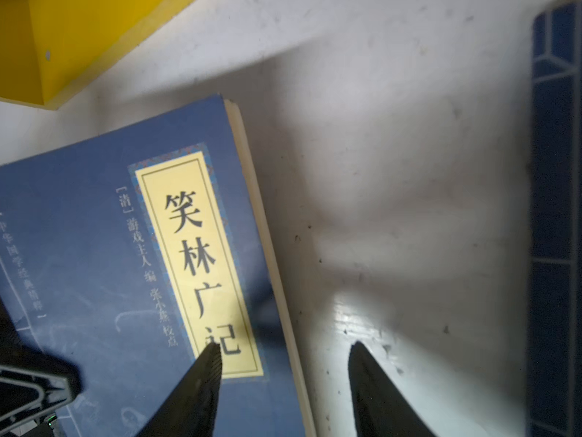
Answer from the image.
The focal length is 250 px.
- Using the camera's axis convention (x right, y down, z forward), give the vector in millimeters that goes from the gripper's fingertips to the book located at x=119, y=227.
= (-69, -45, 11)
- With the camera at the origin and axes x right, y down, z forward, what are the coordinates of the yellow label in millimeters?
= (-43, -11, 97)
